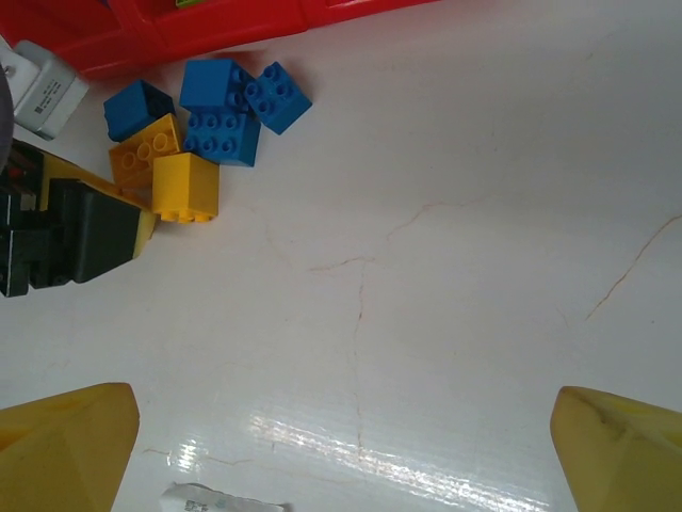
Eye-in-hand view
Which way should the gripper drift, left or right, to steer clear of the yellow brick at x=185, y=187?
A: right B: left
A

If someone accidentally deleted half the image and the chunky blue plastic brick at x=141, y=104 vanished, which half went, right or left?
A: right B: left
B

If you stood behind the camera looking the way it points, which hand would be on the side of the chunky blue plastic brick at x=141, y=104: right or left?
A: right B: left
B

